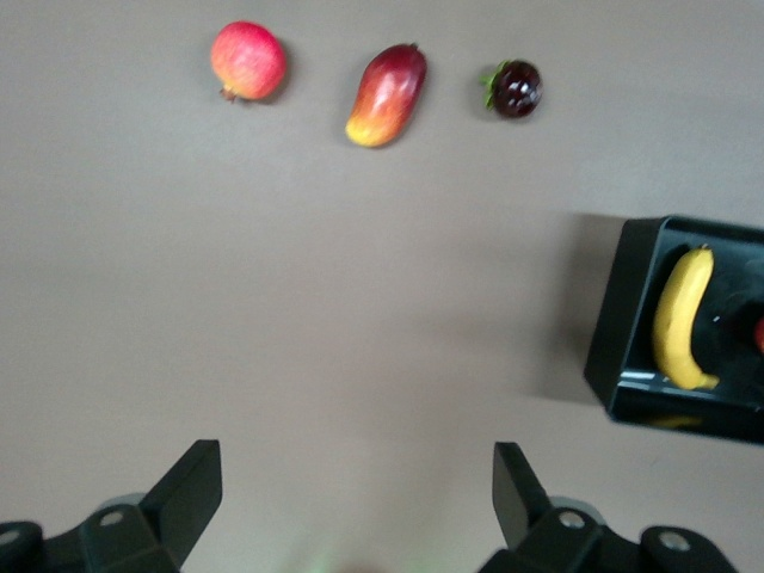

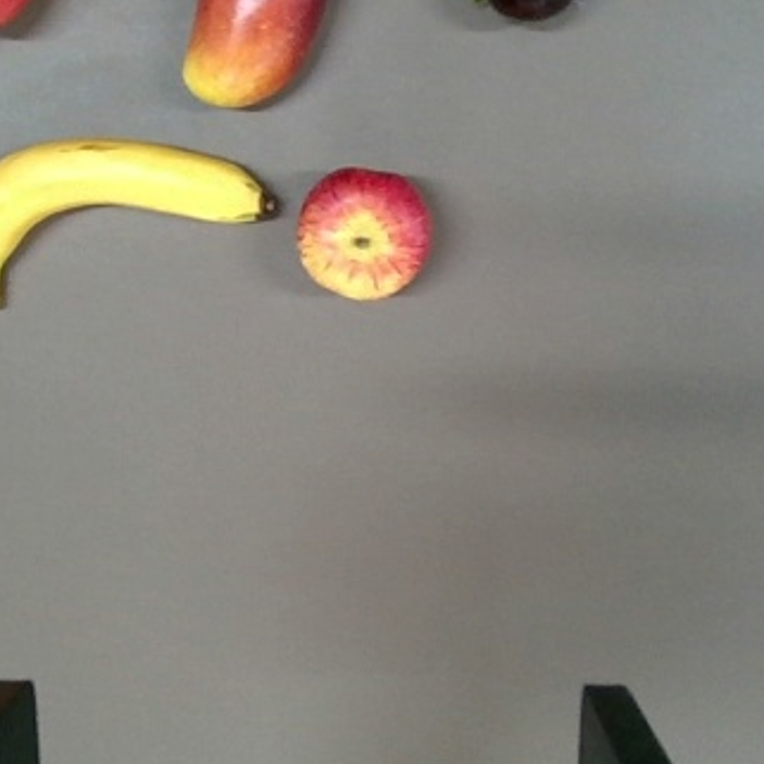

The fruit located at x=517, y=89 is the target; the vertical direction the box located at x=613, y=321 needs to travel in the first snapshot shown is up.
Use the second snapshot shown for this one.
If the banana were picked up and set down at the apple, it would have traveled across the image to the right.
